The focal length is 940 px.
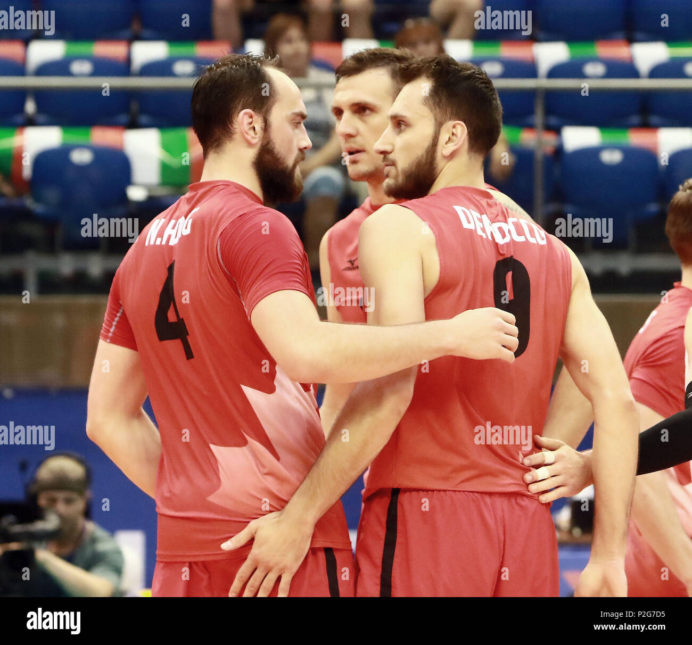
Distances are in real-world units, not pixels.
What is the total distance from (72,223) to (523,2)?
3778mm

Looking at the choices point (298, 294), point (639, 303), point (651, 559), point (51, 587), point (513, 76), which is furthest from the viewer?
point (513, 76)

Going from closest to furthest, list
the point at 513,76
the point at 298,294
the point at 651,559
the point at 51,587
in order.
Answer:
the point at 298,294 → the point at 651,559 → the point at 51,587 → the point at 513,76

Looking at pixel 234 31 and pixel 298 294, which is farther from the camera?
pixel 234 31

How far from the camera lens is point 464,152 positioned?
219cm

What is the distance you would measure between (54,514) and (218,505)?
2304 mm

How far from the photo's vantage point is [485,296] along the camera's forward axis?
6.66 feet

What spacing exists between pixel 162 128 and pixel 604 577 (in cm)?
372

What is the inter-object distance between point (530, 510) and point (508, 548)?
0.34ft

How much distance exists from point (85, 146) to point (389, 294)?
11.2 feet

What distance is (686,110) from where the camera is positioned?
5.17 m

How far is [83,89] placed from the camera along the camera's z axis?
494 cm

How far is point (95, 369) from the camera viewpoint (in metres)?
2.27

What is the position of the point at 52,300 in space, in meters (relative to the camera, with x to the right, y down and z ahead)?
(-1.43, -0.11, 4.57)

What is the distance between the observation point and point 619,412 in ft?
7.00

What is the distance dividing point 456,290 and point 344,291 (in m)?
1.03

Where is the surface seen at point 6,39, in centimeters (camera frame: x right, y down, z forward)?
(-232, -193, 639)

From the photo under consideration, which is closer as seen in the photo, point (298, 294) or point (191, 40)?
point (298, 294)

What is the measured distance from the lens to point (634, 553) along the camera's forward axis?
2979mm

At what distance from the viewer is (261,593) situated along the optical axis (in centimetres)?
194

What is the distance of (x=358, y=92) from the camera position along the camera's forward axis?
10.1ft

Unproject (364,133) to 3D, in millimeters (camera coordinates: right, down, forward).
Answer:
(60, -618, 3061)

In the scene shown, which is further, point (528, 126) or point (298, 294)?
point (528, 126)
